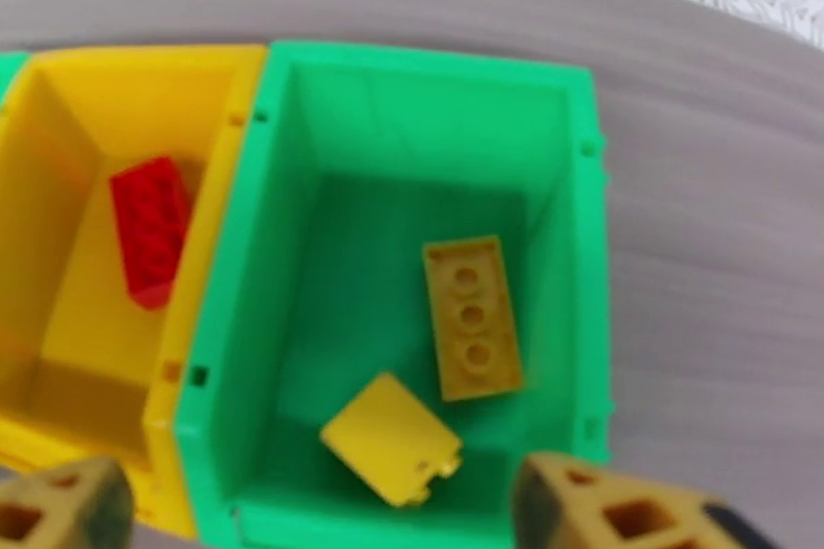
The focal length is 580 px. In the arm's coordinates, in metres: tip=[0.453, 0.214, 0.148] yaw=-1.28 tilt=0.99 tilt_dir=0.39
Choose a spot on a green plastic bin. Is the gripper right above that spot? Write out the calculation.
Green plastic bin: at (379, 152)
Spot straight below the gripper: (382, 494)
Error right in the picture ≈ 0.004 m
Error up in the picture ≈ 0.140 m
Picture right, in the arm's axes = (cos(yaw), sin(yaw)) = (cos(-1.28), sin(-1.28)) = (0.287, -0.958)
Picture up, in the arm's axes = (-sin(yaw), cos(yaw)) = (0.958, 0.287)
Move = error right × picture right + error up × picture up = 0.004 × (0.287, -0.958) + 0.140 × (0.958, 0.287) = (0.135, 0.036) m
Goal = tip + move = (0.453, 0.214) + (0.135, 0.036) = (0.588, 0.250) m
Length of the move = √(0.135² + 0.036²) = 0.140 m
Lined up (within 0.02 m)? 0.140 ≥ 0.02, so no
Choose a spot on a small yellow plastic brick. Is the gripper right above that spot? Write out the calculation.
Small yellow plastic brick: at (388, 438)
Spot straight below the gripper: (382, 494)
Error right in the picture ≈ 0.002 m
Error up in the picture ≈ 0.020 m
Picture right, in the arm's axes = (cos(yaw), sin(yaw)) = (cos(-1.28), sin(-1.28)) = (0.287, -0.958)
Picture up, in the arm's axes = (-sin(yaw), cos(yaw)) = (0.958, 0.287)
Move = error right × picture right + error up × picture up = 0.002 × (0.287, -0.958) + 0.020 × (0.958, 0.287) = (0.020, 0.004) m
Goal = tip + move = (0.453, 0.214) + (0.020, 0.004) = (0.473, 0.218) m
Length of the move = √(0.020² + 0.004²) = 0.02040 m
Lined up (within 0.02 m)? 0.02040 ≥ 0.02, so no
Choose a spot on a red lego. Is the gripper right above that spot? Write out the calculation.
Red lego: at (152, 204)
Spot straight below the gripper: (382, 494)
Error right in the picture ≈ -0.098 m
Error up in the picture ≈ 0.122 m
Picture right, in the arm's axes = (cos(yaw), sin(yaw)) = (cos(-1.28), sin(-1.28)) = (0.287, -0.958)
Picture up, in the arm's axes = (-sin(yaw), cos(yaw)) = (0.958, 0.287)
Move = error right × picture right + error up × picture up = -0.098 × (0.287, -0.958) + 0.122 × (0.958, 0.287) = (0.089, 0.129) m
Goal = tip + move = (0.453, 0.214) + (0.089, 0.129) = (0.542, 0.343) m
Length of the move = √(0.089² + 0.129²) = 0.157 m
Lined up (within 0.02 m)? 0.157 ≥ 0.02, so no
